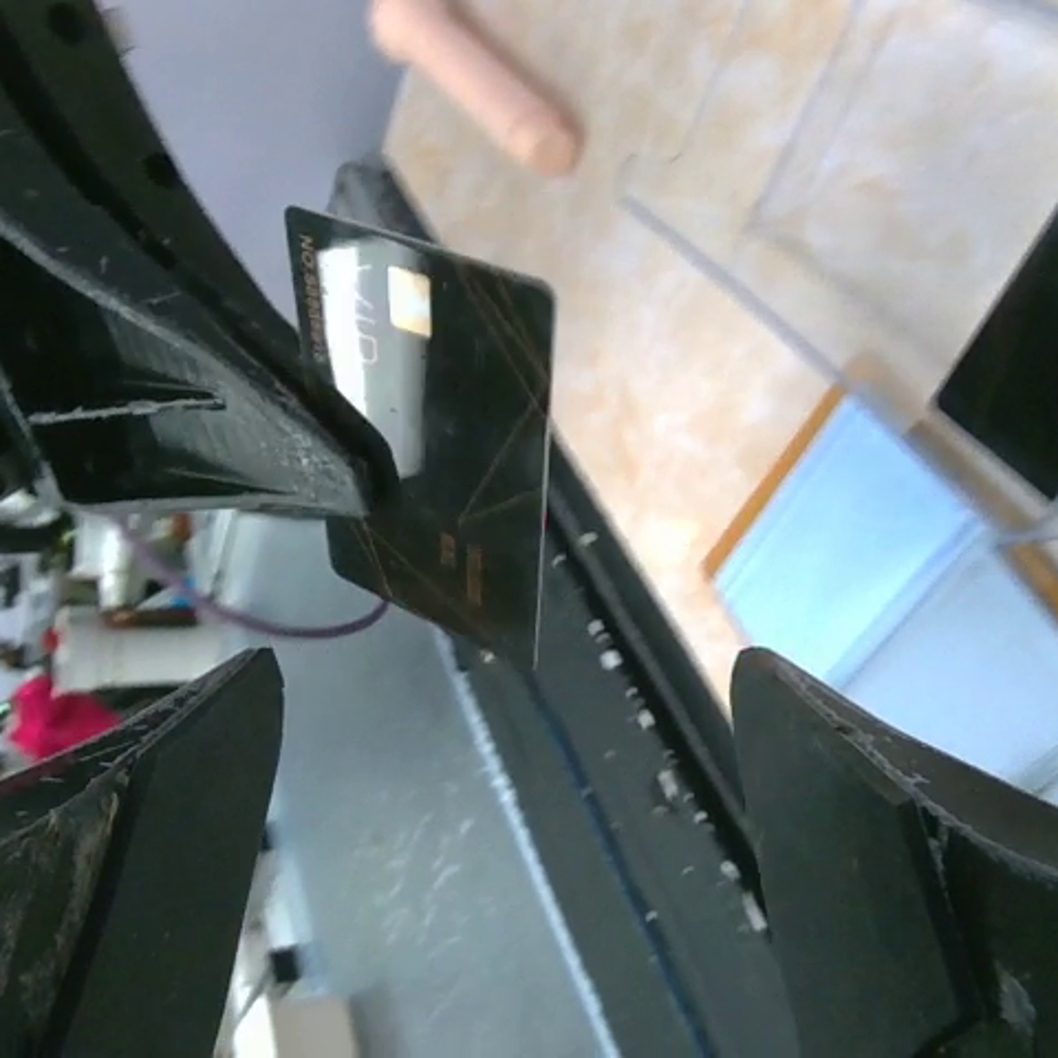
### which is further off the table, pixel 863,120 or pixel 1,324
Pixel 1,324 is higher.

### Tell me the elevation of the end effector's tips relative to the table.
The drop is 0.183 meters.

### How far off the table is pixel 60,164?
Its height is 0.242 meters.

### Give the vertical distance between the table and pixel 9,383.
It's 0.249 meters up.

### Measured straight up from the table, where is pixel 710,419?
It's 0.000 meters up.

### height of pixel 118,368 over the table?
It's 0.229 meters up.

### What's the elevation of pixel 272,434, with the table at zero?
It's 0.205 meters up.

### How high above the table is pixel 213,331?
Its height is 0.216 meters.

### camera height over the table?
The camera is at 0.258 meters.

